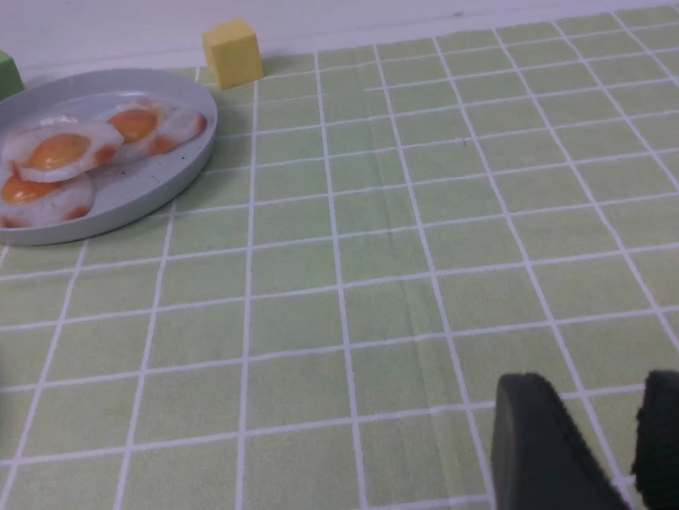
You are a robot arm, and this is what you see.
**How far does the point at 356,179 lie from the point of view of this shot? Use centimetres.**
39.8 centimetres

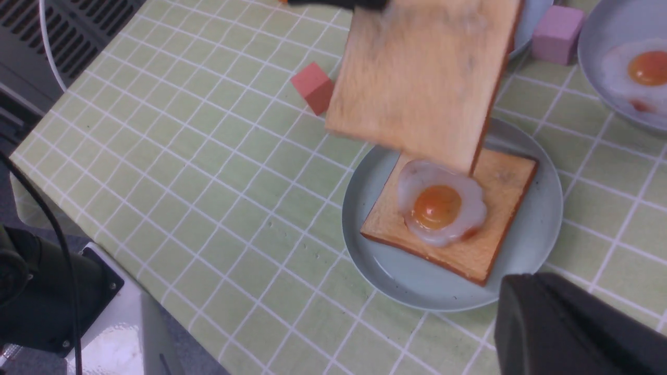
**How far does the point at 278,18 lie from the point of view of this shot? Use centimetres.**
63.2 centimetres

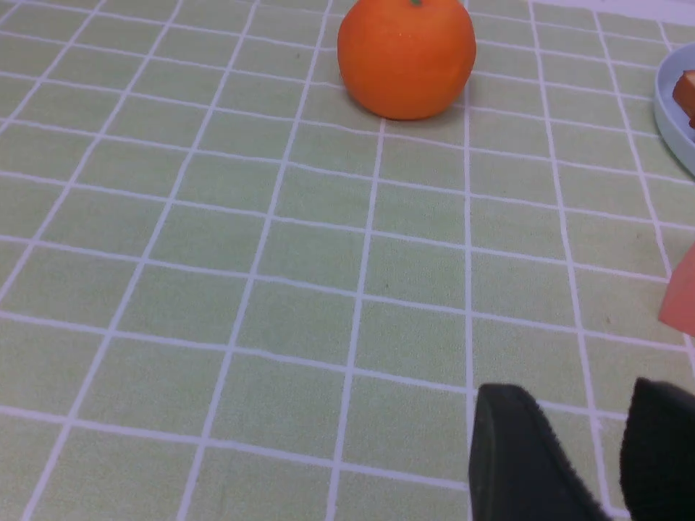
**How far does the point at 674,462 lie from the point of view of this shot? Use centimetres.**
10.4 centimetres

